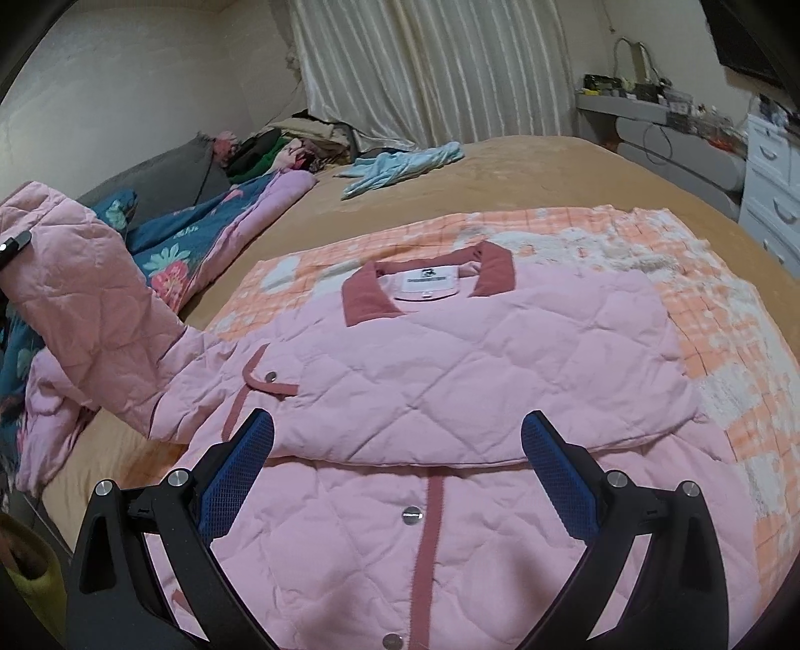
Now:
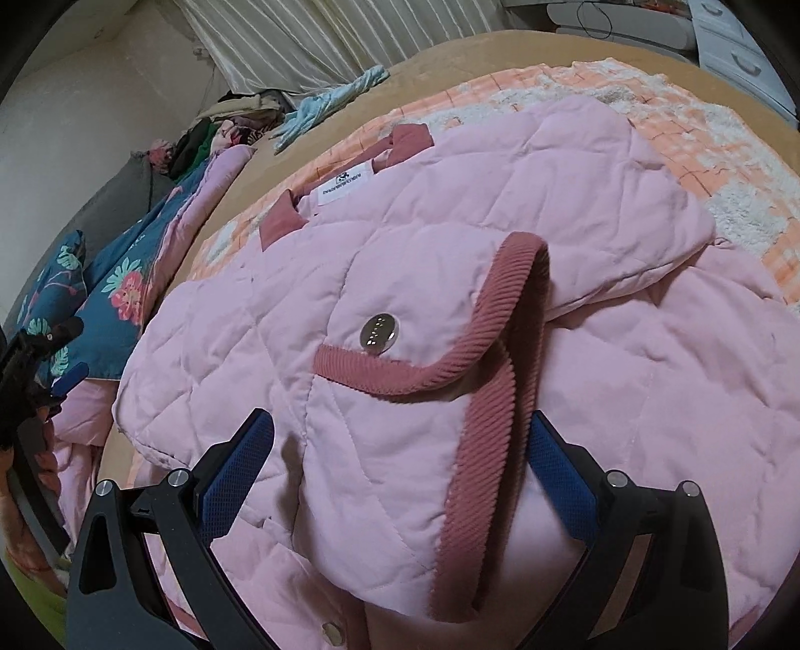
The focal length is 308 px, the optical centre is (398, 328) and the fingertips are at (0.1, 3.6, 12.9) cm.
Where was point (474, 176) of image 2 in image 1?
[554, 337]
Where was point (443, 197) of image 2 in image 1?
[530, 348]
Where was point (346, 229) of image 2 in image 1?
[446, 340]
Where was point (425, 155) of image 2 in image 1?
[518, 298]
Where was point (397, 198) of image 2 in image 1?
[492, 330]
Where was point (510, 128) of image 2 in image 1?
[585, 299]
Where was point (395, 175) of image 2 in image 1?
[492, 307]
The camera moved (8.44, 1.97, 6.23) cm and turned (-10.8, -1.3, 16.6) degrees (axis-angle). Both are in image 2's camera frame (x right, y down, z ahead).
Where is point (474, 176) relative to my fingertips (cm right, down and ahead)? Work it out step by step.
Match in image 1: (554, 337)
Lens distortion: too large to triangulate
Depth by eye ~ 17.5 cm
Right of the camera ~ 4.9 cm
Down from the camera ~ -9.7 cm
Offset = (right, down, depth) - fingertips = (4.9, -9.7, 17.5) - (0.1, 3.6, 12.9) = (4.8, -13.3, 4.6) cm
Between the fingers? no
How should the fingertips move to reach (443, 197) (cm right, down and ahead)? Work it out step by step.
Match in image 1: (530, 348)
Lens distortion: too large to triangulate
Depth by eye ~ 17.9 cm
Right of the camera ~ 2.9 cm
Down from the camera ~ -8.2 cm
Offset = (right, down, depth) - fingertips = (2.9, -8.2, 17.9) - (0.1, 3.6, 12.9) = (2.8, -11.8, 5.0) cm
Between the fingers? no
